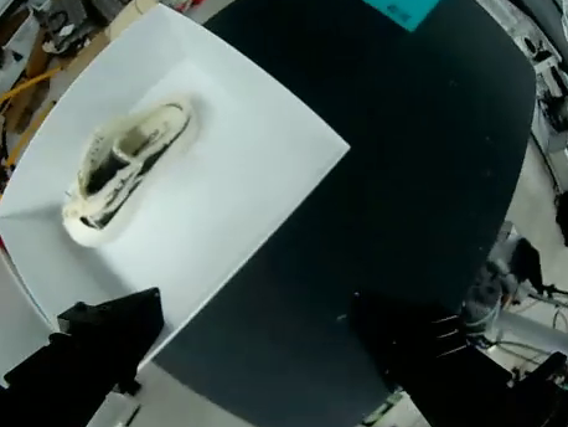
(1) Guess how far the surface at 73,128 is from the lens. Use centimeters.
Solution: 25.4 centimeters.
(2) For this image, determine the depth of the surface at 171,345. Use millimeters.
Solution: 347 millimeters.
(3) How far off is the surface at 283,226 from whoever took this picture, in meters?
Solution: 0.367 meters.
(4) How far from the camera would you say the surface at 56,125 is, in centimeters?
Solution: 22.3 centimeters.
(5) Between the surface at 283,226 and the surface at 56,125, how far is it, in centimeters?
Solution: 34.1 centimeters.
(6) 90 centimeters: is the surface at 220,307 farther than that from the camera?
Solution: No.
